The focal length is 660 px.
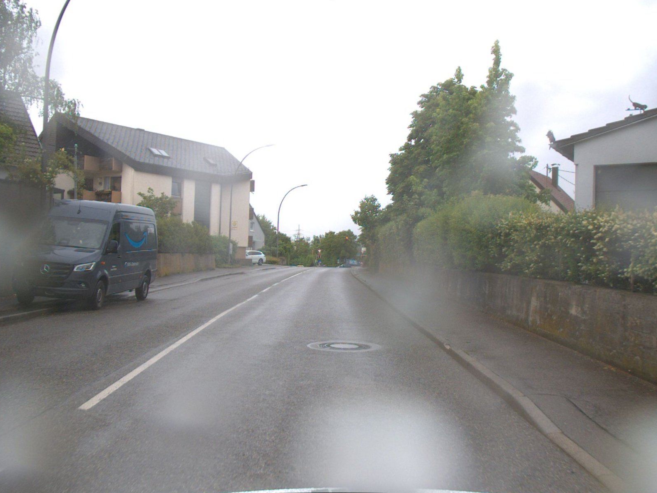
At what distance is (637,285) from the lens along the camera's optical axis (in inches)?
321

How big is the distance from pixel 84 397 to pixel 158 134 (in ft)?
189

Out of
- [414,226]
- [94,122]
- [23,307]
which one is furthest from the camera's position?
[94,122]

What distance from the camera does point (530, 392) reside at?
6.46 metres

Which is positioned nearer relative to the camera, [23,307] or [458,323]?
[458,323]

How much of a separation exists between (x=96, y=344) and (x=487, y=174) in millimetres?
13126

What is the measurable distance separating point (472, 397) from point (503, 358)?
2.01m

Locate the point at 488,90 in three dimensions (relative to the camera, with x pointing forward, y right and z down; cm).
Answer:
(2189, 529, -493)

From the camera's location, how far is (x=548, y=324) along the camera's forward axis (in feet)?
35.2

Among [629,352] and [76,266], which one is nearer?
[629,352]

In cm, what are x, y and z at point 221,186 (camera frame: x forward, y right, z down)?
(6088, -986, -528)

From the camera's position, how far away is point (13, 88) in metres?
27.6

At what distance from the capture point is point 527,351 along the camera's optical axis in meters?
9.11

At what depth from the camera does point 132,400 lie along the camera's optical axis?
21.6 feet

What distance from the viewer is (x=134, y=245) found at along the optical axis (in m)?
18.5

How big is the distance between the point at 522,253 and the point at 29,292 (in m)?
10.9

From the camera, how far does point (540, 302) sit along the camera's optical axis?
36.7 feet

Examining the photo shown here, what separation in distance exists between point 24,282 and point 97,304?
167cm

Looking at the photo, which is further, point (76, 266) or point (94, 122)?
point (94, 122)

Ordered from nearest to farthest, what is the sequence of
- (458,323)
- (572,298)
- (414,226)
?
(572,298) < (458,323) < (414,226)

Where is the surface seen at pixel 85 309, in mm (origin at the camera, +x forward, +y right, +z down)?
(16257, -5957, 1478)

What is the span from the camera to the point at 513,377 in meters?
7.24

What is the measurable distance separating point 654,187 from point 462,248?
4.89 meters
